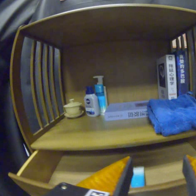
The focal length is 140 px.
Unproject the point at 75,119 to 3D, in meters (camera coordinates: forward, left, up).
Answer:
(0.567, 0.100, -0.097)

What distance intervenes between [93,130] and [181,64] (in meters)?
0.39

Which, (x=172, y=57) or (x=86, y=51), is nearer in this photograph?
(x=172, y=57)

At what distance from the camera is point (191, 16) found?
0.25 m

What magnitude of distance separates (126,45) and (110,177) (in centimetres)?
61.0

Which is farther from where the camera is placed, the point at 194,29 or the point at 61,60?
the point at 61,60

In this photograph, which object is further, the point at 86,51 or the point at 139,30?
the point at 86,51

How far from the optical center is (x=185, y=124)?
0.830 feet

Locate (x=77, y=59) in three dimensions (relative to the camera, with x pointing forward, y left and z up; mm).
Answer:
(632, 113, 202)

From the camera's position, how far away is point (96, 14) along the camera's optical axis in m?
0.31

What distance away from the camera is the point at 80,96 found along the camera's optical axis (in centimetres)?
65.5

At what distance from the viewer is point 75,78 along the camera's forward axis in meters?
0.65

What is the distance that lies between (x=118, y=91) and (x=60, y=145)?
0.39 metres

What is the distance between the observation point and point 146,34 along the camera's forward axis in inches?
18.22

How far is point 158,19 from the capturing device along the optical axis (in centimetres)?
31.8

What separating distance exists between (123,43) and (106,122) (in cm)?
40.9

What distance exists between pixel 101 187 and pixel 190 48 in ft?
1.62

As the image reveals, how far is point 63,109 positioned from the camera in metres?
0.64

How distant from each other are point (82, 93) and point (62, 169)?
0.39 metres

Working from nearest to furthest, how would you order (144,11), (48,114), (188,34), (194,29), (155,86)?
(144,11)
(194,29)
(188,34)
(48,114)
(155,86)

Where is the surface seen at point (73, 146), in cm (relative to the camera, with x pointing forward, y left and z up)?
(32.0, 7.1, -13.2)

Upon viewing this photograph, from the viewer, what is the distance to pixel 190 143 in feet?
1.13

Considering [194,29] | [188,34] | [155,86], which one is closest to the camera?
[194,29]
